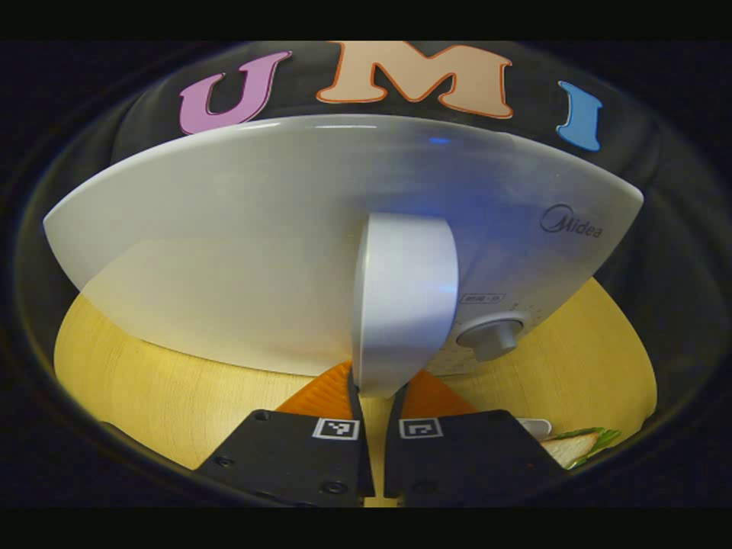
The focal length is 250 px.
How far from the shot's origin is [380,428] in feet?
0.58

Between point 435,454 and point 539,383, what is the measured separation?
241 millimetres

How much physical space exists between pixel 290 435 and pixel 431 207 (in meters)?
0.09

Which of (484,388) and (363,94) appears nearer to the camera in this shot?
(484,388)

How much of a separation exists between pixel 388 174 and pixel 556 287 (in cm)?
9.8

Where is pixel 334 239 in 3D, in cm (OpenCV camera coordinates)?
(-1.0, -1.3, 7.6)

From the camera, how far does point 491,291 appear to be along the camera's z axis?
93 millimetres

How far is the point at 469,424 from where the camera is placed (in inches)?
2.54

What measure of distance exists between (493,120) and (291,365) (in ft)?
1.70

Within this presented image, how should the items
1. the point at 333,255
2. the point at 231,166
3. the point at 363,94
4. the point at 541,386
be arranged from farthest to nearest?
the point at 363,94 > the point at 541,386 > the point at 333,255 > the point at 231,166

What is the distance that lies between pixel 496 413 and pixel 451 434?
0.02 m

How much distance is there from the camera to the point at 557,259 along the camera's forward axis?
0.252 feet

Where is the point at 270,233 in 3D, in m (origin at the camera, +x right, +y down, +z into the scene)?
(-0.032, -0.015, 0.075)

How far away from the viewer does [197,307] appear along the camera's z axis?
116 mm

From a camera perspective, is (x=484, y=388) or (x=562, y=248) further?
(x=484, y=388)

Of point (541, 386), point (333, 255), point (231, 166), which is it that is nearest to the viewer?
point (231, 166)

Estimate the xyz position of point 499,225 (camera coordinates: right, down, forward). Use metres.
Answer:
(0.043, -0.018, 0.069)

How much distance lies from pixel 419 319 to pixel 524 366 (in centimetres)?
25.6

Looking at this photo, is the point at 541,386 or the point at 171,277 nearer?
the point at 171,277

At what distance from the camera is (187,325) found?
0.14m

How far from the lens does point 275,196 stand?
0.214 feet

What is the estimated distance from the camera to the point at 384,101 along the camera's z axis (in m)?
0.32

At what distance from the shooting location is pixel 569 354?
0.22m
